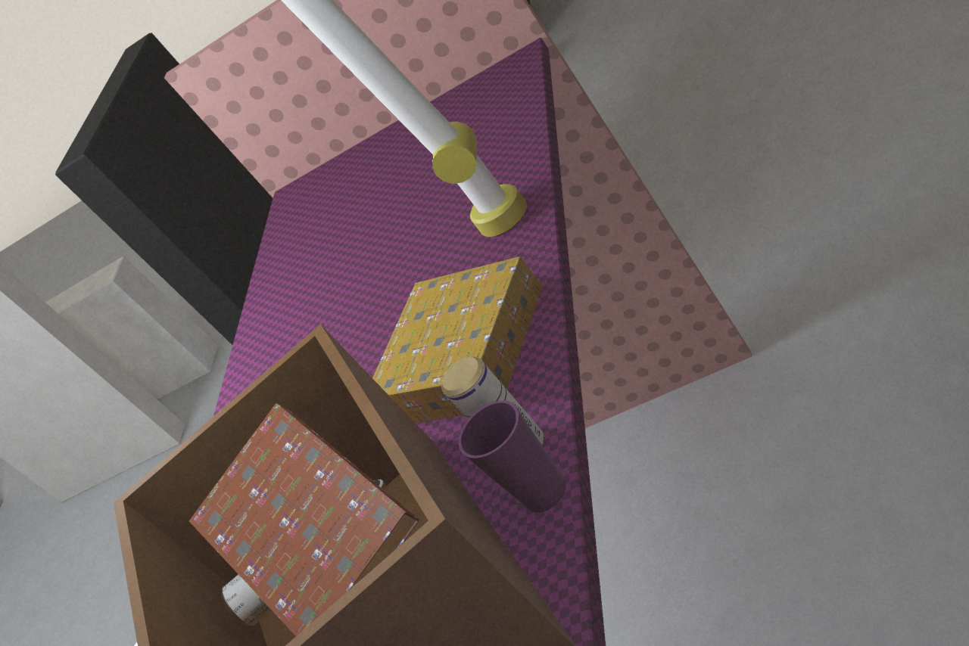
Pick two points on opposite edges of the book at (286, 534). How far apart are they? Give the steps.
Real size: about 14.7 cm
Edge pixels: (246, 582), (349, 461)
Size in pixels = sqrt((349 - 246)^2 + (582 - 461)^2) = 159 px
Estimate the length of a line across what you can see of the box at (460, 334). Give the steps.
Real size: about 22.3 cm
Edge pixels: (422, 420), (493, 263)
Size in pixels = sqrt((493 - 422)^2 + (420 - 263)^2) = 172 px
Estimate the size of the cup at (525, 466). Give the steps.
Real size: about 12.7 cm
Edge pixels: (473, 414), (559, 500)
Size in pixels = sqrt((559 - 473)^2 + (500 - 414)^2) = 122 px
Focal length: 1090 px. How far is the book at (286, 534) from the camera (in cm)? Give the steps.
Depth = focal length * real size / size in pixels = 1090 * 14.7 / 159 = 100.8 cm
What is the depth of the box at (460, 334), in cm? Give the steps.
Depth = focal length * real size / size in pixels = 1090 * 22.3 / 172 = 141.3 cm
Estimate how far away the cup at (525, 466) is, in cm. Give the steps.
Depth = focal length * real size / size in pixels = 1090 * 12.7 / 122 = 113.5 cm
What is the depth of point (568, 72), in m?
1.992
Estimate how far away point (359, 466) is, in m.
1.285
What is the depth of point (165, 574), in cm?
113.4
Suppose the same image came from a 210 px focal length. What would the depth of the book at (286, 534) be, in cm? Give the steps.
Depth = focal length * real size / size in pixels = 210 * 14.7 / 159 = 19.4 cm
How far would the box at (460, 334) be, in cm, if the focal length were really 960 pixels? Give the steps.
Depth = focal length * real size / size in pixels = 960 * 22.3 / 172 = 124.5 cm
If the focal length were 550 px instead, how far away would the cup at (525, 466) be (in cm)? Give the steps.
Depth = focal length * real size / size in pixels = 550 * 12.7 / 122 = 57.3 cm
